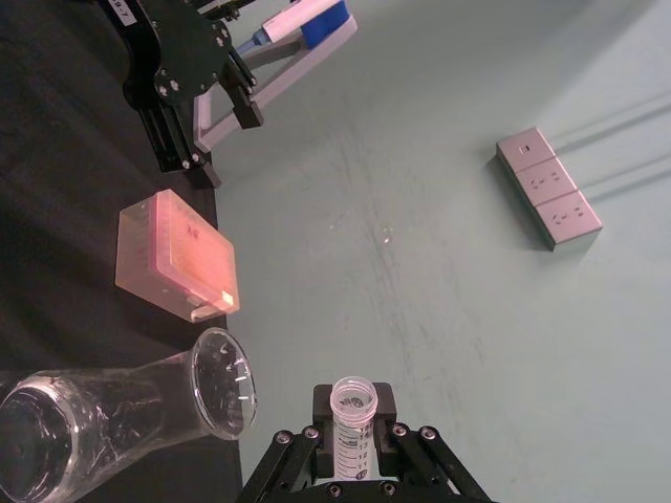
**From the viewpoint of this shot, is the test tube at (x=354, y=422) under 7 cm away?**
no

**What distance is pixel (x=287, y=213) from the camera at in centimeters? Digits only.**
95.5

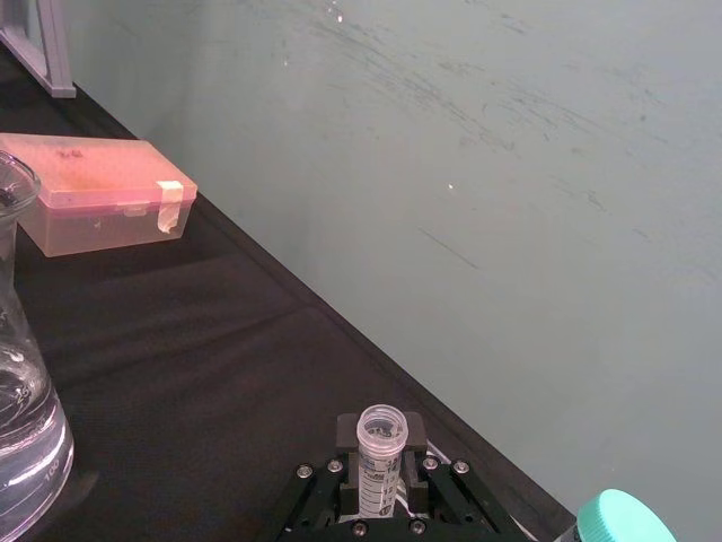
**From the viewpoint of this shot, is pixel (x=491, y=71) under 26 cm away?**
no

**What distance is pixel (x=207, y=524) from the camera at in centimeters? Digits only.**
23.7

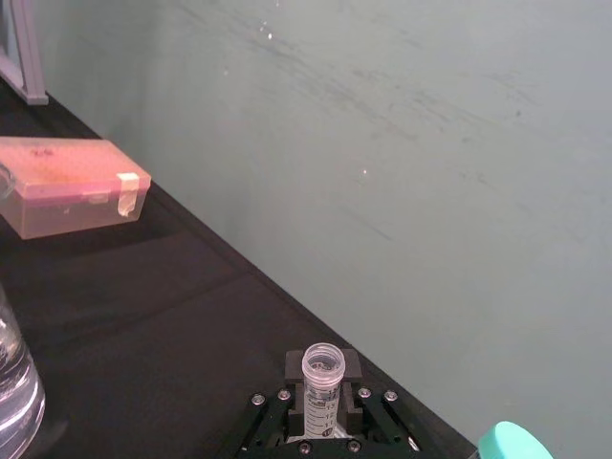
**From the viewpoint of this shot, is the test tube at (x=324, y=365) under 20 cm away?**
yes

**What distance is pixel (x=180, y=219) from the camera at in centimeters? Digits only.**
43.6

